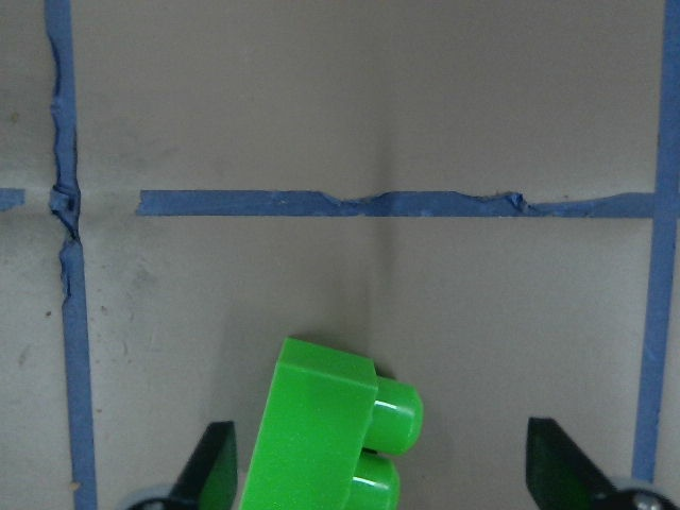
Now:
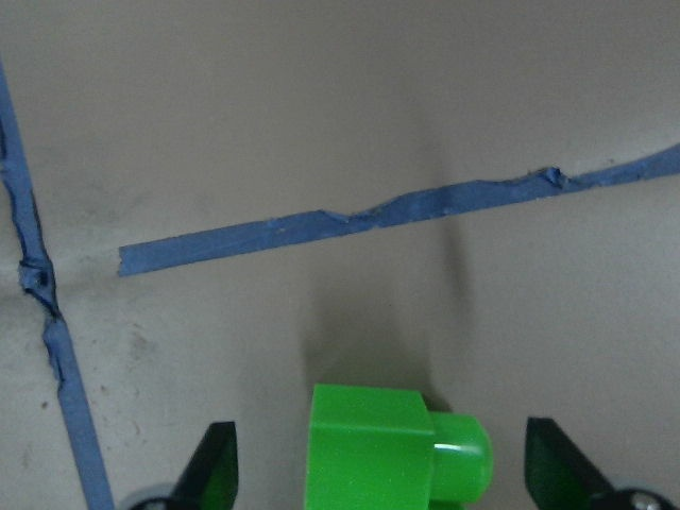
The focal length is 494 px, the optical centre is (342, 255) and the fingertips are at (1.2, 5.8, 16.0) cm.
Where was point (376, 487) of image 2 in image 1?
[322, 425]
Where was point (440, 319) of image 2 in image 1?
[400, 302]
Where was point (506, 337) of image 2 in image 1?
[452, 327]
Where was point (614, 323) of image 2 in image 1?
[544, 332]
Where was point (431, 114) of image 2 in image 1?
[426, 129]
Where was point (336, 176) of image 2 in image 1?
[337, 166]
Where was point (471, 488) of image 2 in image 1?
[399, 442]
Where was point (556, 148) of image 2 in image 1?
[523, 177]
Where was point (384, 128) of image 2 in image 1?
[384, 133]
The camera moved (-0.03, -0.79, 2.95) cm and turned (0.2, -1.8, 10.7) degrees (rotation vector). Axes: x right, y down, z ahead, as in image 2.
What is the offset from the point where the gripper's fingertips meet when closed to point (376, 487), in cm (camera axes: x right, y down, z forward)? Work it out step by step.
In image 1: (322, 425)
Lens distortion: small
Without the rotation = (322, 425) rotated by (-0.2, 1.8, -10.7) degrees = (370, 426)
Disparity in y = 426 - 487 = -61 px
Pixels from centre = 426 - 255 = 171 px
Depth = (focal length * move down - pixels from centre * move ahead) / disparity = (494 * (-0.79) - 171 * 2.95) / (-61) = (-390.26 - 504.45) / (-61) = -894.71 / (-61) = 14.7 cm
Right of the camera = (x - centre x) * depth / focal length = (376 - 342) * 14.7 / 494 = 1.0 cm
Down from the camera = (y - centre y) * depth / focal length = (487 - 255) * 14.7 / 494 = 6.9 cm
Offset = (right, down, depth) - fingertips = (1.0, 6.9, 14.7) - (1.2, 5.8, 16.0) = (-0.2, 1.1, -1.3) cm
Between the fingers? yes
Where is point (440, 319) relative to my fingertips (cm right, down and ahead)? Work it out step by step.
In image 1: (400, 302)
Lens distortion: small
Without the rotation = (400, 302) rotated by (-0.2, 1.8, -10.7) degrees = (424, 291)
Disparity in y = 291 - 319 = -28 px
Pixels from centre = 291 - 255 = 36 px
Depth = (focal length * move down - pixels from centre * move ahead) / disparity = (494 * (-0.79) - 36 * 2.95) / (-28) = (-390.26 - 106.2) / (-28) = -496.46 / (-28) = 17.7 cm
Right of the camera = (x - centre x) * depth / focal length = (440 - 342) * 17.7 / 494 = 3.5 cm
Down from the camera = (y - centre y) * depth / focal length = (319 - 255) * 17.7 / 494 = 2.3 cm
Offset = (right, down, depth) - fingertips = (3.5, 2.3, 17.7) - (1.2, 5.8, 16.0) = (2.3, -3.5, 1.7) cm
Between the fingers? no
